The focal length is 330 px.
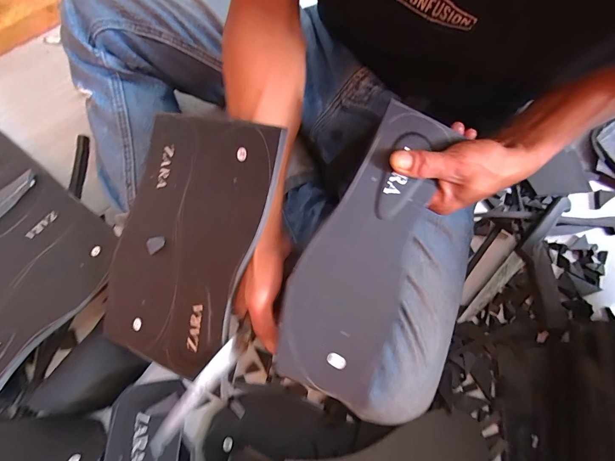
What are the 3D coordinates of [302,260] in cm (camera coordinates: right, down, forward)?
(-0.4, 2.6, 29.4)

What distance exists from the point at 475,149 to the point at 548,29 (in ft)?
0.882

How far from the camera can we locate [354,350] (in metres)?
0.291

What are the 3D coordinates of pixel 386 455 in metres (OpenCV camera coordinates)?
(0.085, 0.242, 0.358)

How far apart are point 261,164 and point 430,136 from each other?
15.3cm

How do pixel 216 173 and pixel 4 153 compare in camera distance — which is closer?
pixel 216 173

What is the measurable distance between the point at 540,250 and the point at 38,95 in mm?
856

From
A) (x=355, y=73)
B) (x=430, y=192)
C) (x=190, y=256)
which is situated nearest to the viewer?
(x=430, y=192)

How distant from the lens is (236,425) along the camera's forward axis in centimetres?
40.9

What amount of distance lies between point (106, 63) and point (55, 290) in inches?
11.39

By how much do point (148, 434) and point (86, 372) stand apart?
10.9 cm

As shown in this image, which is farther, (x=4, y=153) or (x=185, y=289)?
(x=4, y=153)

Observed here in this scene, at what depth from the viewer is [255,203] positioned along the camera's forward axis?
0.307 metres

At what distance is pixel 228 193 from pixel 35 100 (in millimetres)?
495

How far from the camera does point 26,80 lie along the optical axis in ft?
1.901

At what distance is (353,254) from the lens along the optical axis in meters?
0.297

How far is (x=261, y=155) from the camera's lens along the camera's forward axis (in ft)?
1.005

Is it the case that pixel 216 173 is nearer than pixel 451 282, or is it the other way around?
pixel 216 173

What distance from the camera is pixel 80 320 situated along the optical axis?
1.482 ft

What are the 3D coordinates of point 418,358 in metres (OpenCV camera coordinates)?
(0.109, 0.126, 0.326)

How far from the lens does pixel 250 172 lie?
31.2cm

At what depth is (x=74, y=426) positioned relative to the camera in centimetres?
36.7

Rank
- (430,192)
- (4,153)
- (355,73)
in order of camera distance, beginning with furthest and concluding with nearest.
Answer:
1. (4,153)
2. (355,73)
3. (430,192)
